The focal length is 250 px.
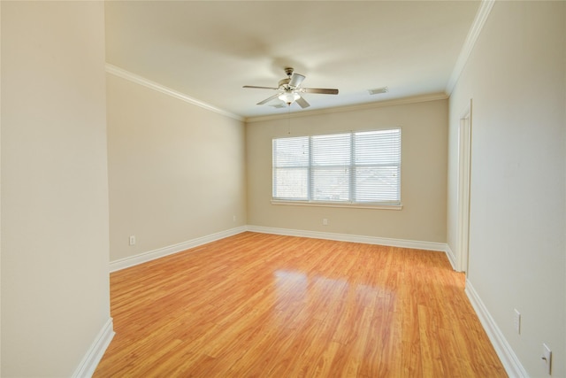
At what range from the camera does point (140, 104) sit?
144 inches

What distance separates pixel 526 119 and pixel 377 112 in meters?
3.54

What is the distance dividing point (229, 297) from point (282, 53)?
2778mm

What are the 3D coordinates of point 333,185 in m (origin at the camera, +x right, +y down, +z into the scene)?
(1.07, -0.07, 5.30)

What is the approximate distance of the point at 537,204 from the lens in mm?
1335

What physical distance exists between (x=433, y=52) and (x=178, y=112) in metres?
3.80

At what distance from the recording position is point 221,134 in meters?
5.35

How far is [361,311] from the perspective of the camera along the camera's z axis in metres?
2.39

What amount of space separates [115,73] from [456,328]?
184 inches

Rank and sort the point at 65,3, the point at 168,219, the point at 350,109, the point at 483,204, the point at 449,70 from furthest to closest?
the point at 350,109, the point at 168,219, the point at 449,70, the point at 483,204, the point at 65,3

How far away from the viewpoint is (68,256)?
4.74ft

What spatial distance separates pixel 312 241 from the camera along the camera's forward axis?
16.9 ft

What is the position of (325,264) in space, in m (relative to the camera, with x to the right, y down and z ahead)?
(0.62, 1.12, 3.76)

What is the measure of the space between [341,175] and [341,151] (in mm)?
488

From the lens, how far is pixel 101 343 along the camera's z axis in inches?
70.5

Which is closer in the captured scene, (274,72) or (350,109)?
(274,72)

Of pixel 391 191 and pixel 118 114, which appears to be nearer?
pixel 118 114

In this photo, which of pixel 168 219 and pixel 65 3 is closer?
pixel 65 3

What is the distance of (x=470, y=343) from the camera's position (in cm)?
191

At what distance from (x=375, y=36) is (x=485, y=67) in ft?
3.41

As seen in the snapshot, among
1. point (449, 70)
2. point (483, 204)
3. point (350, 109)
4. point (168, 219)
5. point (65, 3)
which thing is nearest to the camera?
point (65, 3)

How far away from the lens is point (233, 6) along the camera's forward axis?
214 centimetres

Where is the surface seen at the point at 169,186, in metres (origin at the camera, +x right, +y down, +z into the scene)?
(-1.88, -0.04, 4.19)
